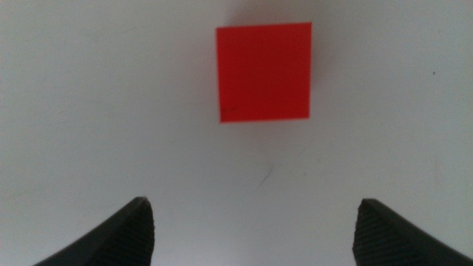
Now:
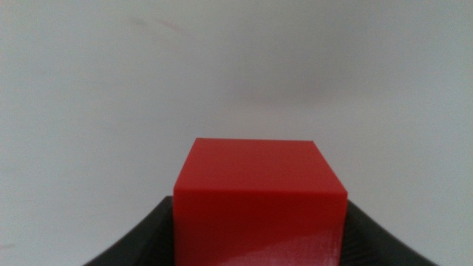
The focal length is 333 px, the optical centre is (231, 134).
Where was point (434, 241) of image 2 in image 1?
[367, 144]
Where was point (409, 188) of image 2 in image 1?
[345, 96]
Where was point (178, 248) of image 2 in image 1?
on the gripper
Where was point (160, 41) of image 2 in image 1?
out of view
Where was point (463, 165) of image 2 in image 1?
[391, 74]
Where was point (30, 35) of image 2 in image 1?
out of view
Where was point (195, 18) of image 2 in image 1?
out of view
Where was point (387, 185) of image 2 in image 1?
[326, 93]
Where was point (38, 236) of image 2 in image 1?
[11, 142]
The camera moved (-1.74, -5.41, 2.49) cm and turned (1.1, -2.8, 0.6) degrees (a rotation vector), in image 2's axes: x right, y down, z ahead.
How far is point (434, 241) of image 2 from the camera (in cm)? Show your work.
Match in image 1: (367, 144)
Lens distortion: small
Without the rotation = (367, 144) rotated by (-1.1, 2.8, -0.6) degrees = (387, 149)
Parallax in y = 149 − 241 = -92 px
Pixels from centre = 149 − 134 = 15 px
Depth = (focal length × move down − pixels from centre × move ahead) / parallax = (333 × (-5.41) − 15 × 2.49) / (-92) = (-1801.53 − 37.35) / (-92) = -1838.88 / (-92) = 20.0 cm
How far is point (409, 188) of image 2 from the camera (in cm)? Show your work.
Match in image 1: (345, 96)
Lens distortion: small
Without the rotation = (345, 96) rotated by (-1.1, 2.8, -0.6) degrees = (363, 101)
Parallax in y = 101 − 188 = -87 px
Pixels from centre = 101 − 134 = -33 px
Depth = (focal length × move down − pixels from centre × move ahead) / parallax = (333 × (-5.41) − (-33) × 2.49) / (-87) = (-1801.53 − (-82.17)) / (-87) = -1719.36 / (-87) = 19.8 cm
